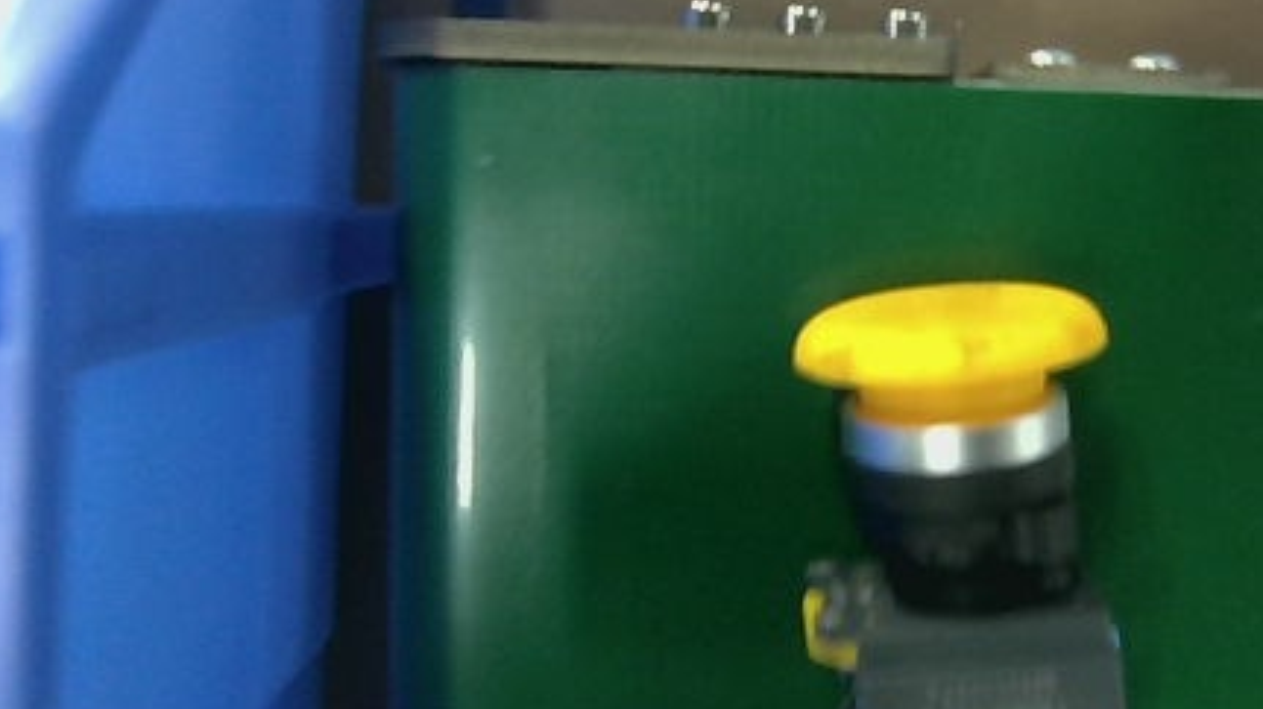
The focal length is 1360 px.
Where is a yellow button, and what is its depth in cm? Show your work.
Location: (947, 353)
Endpoints: (795, 353), (1097, 353)
Span in the image = 1097 − 795 = 302 px
Physical span ≈ 4.1 cm
Distance from the camera = focal length × physical span ÷ span in the image = 1360 × 4.1 ÷ 302 = 18.5 cm
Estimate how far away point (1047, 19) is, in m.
0.26
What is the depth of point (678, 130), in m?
0.18
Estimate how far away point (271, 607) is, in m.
0.21
